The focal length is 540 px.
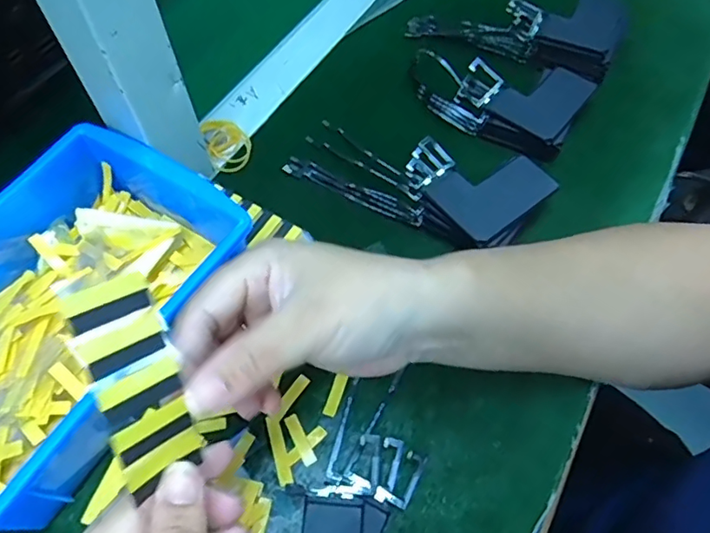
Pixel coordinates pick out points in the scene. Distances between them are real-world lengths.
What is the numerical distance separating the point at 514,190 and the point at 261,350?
22.7 cm

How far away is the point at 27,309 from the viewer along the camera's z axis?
0.320 meters

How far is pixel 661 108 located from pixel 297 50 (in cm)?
31.3

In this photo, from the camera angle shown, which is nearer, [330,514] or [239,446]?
[330,514]

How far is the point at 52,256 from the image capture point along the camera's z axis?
34.3 cm

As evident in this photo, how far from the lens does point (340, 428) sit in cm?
31.3

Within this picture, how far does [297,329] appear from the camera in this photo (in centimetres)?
20.9

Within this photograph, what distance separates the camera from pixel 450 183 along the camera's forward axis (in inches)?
14.24

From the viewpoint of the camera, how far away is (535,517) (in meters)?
0.286

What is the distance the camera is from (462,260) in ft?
0.826

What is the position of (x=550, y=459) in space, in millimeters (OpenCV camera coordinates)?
(110, 108, 301)

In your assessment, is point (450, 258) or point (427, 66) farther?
point (427, 66)

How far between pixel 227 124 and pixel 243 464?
25.1cm

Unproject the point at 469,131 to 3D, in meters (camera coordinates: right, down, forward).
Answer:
(0.090, -0.107, 0.419)

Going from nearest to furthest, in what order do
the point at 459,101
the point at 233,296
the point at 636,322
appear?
the point at 233,296
the point at 636,322
the point at 459,101

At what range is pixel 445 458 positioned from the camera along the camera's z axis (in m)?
0.303

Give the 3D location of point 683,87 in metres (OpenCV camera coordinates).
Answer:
(0.280, -0.153, 0.446)

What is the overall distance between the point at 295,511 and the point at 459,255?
162 millimetres

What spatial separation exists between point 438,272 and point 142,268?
188 millimetres

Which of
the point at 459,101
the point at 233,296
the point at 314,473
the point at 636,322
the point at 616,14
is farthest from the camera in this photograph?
the point at 616,14

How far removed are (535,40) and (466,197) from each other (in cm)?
18.2

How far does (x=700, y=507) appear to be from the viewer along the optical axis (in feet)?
0.754

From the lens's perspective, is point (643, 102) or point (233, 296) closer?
point (233, 296)
